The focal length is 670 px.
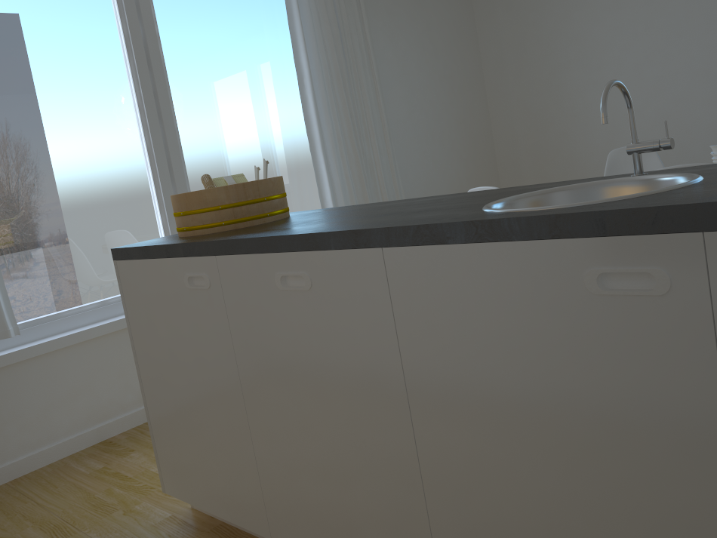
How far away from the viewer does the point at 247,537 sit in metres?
2.13

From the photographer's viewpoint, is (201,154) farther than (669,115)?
No

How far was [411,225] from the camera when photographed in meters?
1.28

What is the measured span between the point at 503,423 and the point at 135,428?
2.51 metres

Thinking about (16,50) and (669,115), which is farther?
(669,115)

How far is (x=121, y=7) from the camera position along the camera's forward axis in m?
3.37

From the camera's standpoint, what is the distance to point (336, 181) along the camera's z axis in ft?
13.8

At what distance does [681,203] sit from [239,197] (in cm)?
138

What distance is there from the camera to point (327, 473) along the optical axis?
5.39ft

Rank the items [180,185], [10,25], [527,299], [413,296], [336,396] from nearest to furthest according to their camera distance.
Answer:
[527,299]
[413,296]
[336,396]
[10,25]
[180,185]

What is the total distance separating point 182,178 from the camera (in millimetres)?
3592

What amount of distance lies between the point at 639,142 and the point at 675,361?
0.65 meters

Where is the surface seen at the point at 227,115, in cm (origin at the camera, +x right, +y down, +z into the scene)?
(-76, -90, 384)

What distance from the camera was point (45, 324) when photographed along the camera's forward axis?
10.1 ft

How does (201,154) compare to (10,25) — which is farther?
(201,154)

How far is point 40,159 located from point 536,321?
272 cm

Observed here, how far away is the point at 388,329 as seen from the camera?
54.7 inches

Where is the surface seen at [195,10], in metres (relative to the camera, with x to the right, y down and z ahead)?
(-0.92, -1.46, 3.69)

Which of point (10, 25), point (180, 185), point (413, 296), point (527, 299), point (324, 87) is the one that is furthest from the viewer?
point (324, 87)

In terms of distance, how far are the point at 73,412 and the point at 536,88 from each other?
13.4 feet

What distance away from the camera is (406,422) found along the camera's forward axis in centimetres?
141

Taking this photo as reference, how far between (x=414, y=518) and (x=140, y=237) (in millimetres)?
2454

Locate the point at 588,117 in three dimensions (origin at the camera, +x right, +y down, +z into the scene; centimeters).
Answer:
(175, -116, 505)
